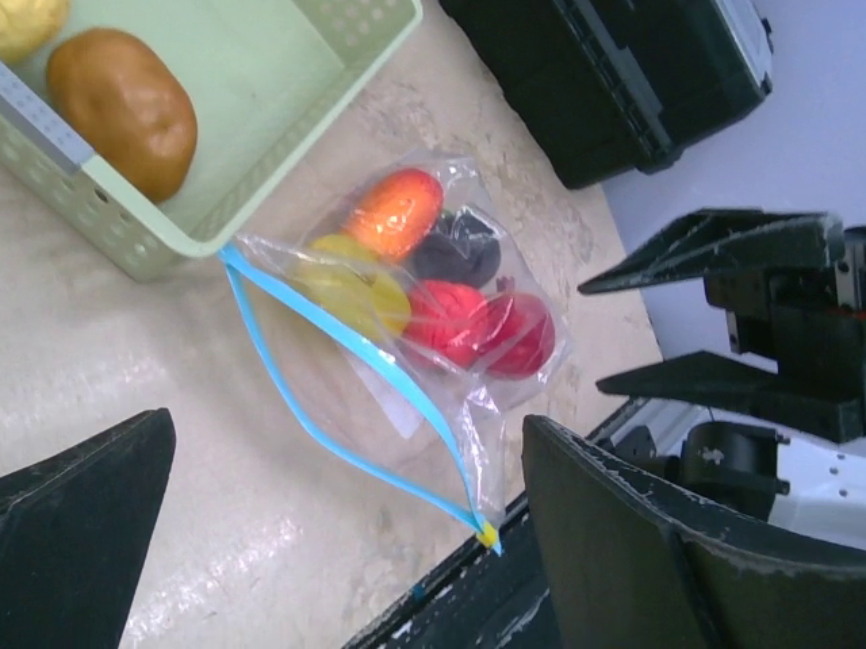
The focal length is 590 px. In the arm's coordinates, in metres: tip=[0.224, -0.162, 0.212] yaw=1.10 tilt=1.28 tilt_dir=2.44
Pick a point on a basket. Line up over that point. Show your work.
Basket: pixel (292, 53)
Spot straight below the gripper: (112, 481)
Gap right in the picture ≈ 0.077 m
Gap up in the picture ≈ 0.321 m
Picture right, in the arm's axes = (cos(yaw), sin(yaw)) = (cos(1.10), sin(1.10)) = (0.454, 0.891)
Picture up, in the arm's axes = (-sin(yaw), cos(yaw)) = (-0.891, 0.454)
Move = gap right · picture right + gap up · picture up = 0.077 · (0.454, 0.891) + 0.321 · (-0.891, 0.454) = (-0.251, 0.214) m
Target = tip + move = (0.224, -0.162) + (-0.251, 0.214) = (-0.027, 0.052) m
Distance to move = √((-0.251)² + 0.214²) = 0.330 m
Lined up before the move (within 0.02 m)? 0.330 ≥ 0.02, so no
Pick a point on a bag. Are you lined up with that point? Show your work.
Bag: pixel (403, 323)
Spot straight below the gripper: (112, 481)
Gap right in the picture ≈ 0.154 m
Gap up in the picture ≈ 0.109 m
Picture right, in the arm's axes = (cos(yaw), sin(yaw)) = (cos(1.10), sin(1.10)) = (0.454, 0.891)
Picture up, in the arm's axes = (-sin(yaw), cos(yaw)) = (-0.891, 0.454)
Move = gap right · picture right + gap up · picture up = 0.154 · (0.454, 0.891) + 0.109 · (-0.891, 0.454) = (-0.027, 0.187) m
Target = tip + move = (0.224, -0.162) + (-0.027, 0.187) = (0.197, 0.025) m
Distance to move = √((-0.027)² + 0.187²) = 0.189 m
Lined up (within 0.02 m)? 0.189 ≥ 0.02, so no
